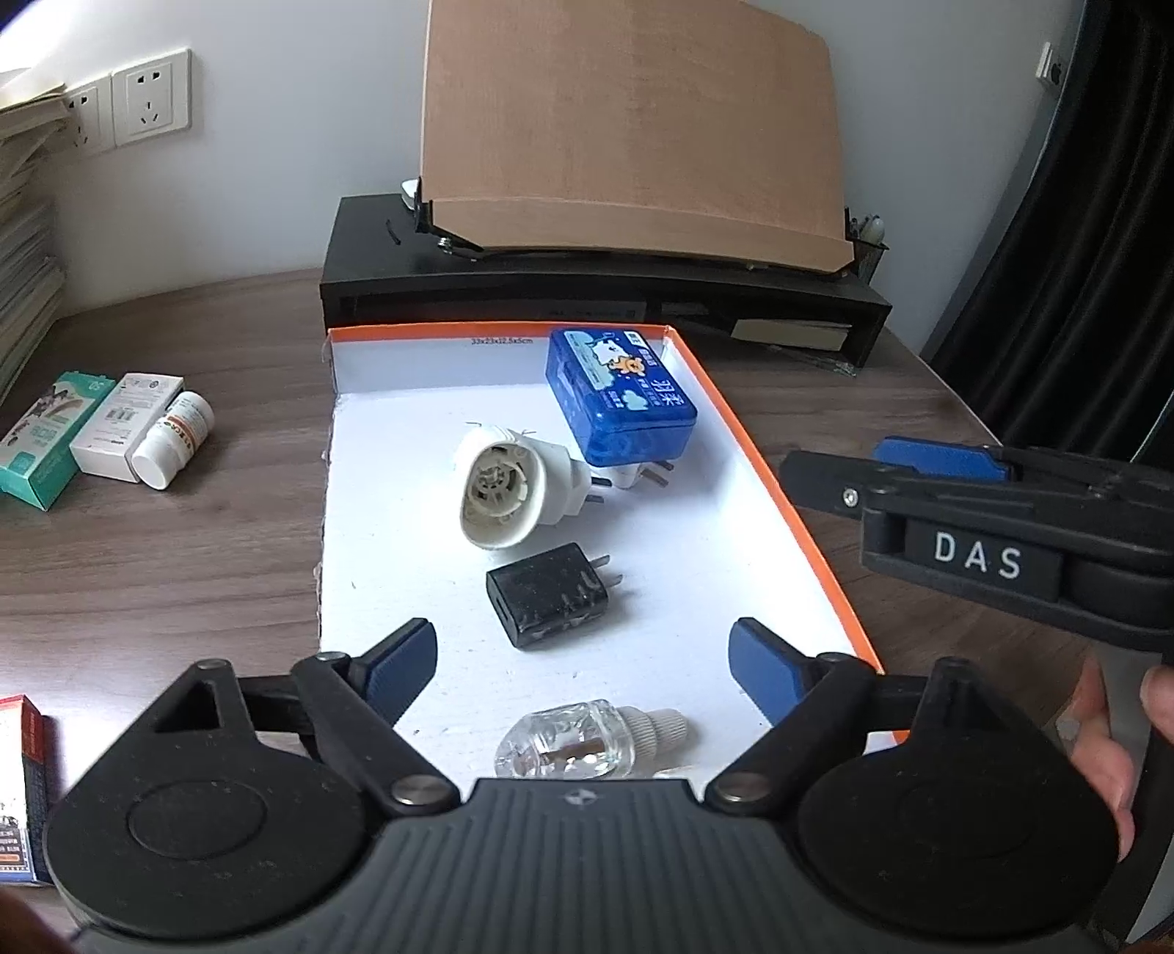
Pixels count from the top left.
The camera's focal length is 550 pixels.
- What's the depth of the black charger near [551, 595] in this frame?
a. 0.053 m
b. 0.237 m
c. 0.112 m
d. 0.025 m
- b. 0.237 m
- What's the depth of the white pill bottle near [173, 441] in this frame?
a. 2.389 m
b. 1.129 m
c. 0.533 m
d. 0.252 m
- d. 0.252 m
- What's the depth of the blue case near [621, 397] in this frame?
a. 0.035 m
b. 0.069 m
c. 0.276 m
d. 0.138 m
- c. 0.276 m
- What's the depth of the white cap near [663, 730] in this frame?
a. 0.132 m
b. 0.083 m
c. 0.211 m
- c. 0.211 m
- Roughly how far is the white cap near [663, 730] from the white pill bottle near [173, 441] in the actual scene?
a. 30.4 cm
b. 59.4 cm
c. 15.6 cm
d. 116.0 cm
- a. 30.4 cm
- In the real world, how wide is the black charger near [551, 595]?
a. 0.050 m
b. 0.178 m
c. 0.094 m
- a. 0.050 m
